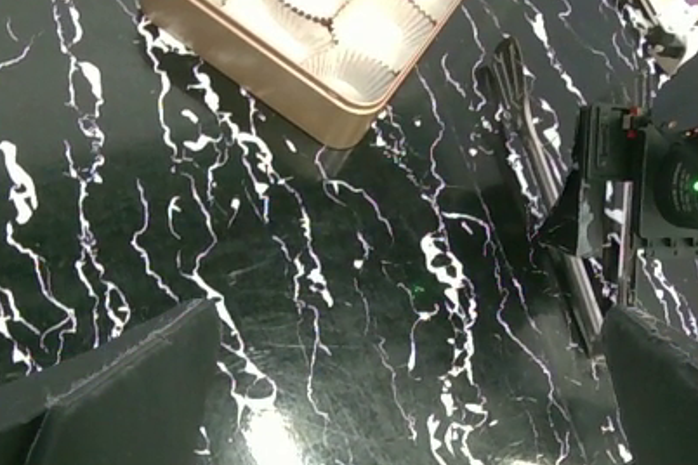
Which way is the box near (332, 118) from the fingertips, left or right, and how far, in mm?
Roughly 59 millimeters to the left.
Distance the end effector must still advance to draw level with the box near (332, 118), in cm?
It's 27 centimeters.
